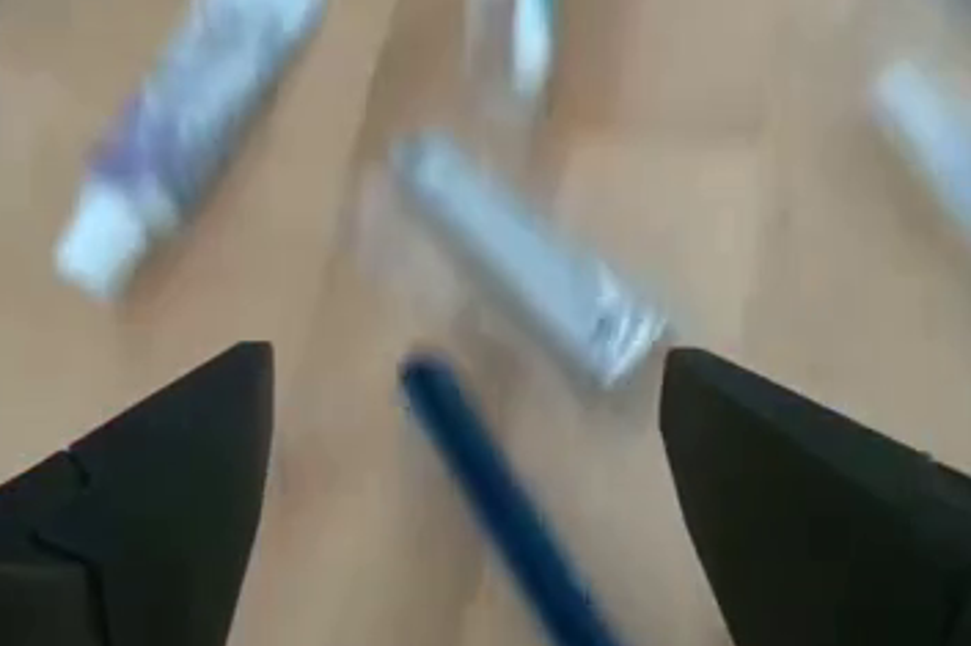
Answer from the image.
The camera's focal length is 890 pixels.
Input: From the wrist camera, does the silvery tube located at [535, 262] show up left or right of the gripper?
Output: right
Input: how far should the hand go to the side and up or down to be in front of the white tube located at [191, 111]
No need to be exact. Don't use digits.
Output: left by six centimetres, then up by one centimetre
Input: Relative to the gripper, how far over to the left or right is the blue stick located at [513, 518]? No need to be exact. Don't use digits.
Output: right by one centimetre
